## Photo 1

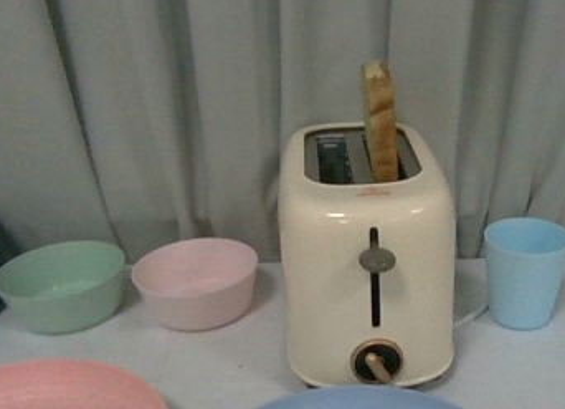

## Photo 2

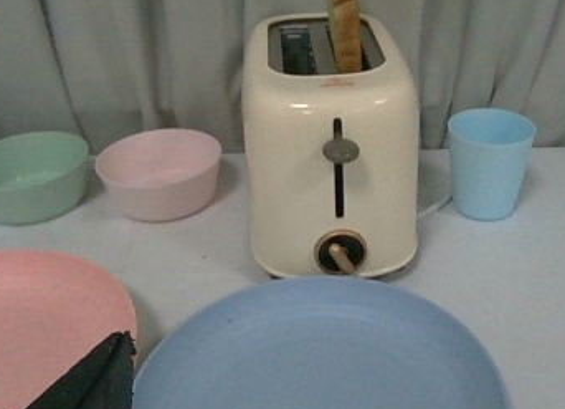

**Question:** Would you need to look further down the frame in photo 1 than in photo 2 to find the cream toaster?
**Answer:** yes

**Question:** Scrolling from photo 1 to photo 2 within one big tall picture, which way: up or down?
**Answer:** down

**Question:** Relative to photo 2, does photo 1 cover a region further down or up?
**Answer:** up

